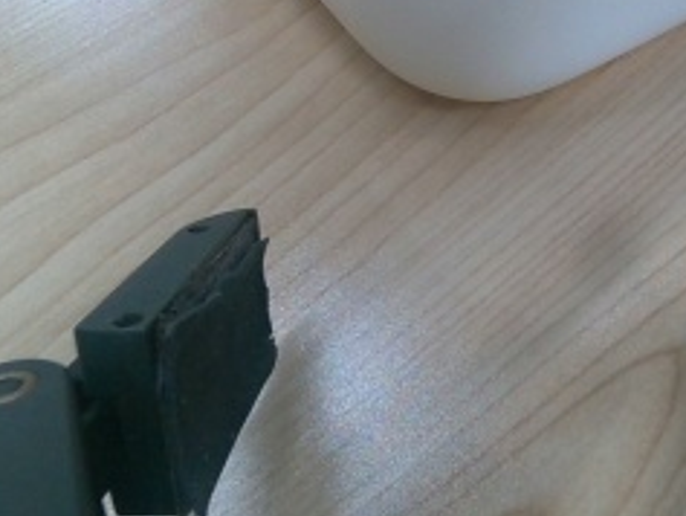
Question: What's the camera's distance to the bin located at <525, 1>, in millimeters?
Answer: ~110mm

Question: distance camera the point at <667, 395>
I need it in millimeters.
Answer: ~111mm

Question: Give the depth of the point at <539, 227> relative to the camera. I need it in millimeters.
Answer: ~129mm

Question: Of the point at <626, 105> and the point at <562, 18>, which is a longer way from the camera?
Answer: the point at <626, 105>

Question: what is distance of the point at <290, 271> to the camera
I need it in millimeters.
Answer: ~131mm

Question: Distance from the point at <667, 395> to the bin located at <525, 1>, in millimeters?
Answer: ~78mm

